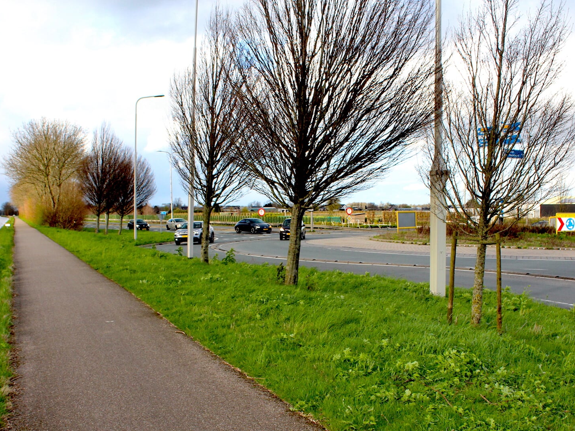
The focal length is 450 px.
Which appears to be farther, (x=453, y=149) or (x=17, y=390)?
(x=453, y=149)

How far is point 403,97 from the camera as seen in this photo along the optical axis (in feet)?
24.7

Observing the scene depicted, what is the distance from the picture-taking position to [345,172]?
8362mm

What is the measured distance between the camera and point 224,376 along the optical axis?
4506 mm

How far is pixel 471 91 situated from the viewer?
20.2ft

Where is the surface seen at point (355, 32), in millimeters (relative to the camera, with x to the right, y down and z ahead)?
(1167, -3132, 7664)

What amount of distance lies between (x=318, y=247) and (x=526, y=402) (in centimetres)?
2146

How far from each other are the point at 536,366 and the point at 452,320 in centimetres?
195

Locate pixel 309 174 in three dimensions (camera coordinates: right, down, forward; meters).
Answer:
(0.42, -0.78, 8.46)

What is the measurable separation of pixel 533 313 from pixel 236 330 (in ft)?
16.2

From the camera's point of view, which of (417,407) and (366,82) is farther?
(366,82)

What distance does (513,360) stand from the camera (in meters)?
4.82

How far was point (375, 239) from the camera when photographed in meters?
30.2

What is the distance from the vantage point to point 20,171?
1940 inches

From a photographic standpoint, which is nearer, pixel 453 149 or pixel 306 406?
pixel 306 406

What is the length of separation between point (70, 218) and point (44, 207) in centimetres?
796

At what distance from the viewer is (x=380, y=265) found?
16.1m

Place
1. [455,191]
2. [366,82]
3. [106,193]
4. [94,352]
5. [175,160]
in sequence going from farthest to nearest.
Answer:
[106,193]
[175,160]
[366,82]
[455,191]
[94,352]

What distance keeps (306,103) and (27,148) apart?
48916 millimetres

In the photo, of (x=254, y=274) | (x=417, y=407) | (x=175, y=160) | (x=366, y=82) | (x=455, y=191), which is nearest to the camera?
(x=417, y=407)

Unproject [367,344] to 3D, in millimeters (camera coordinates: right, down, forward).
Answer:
(906, 1474, 5087)

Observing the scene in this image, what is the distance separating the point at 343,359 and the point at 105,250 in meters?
14.7

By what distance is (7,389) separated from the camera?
13.7 feet
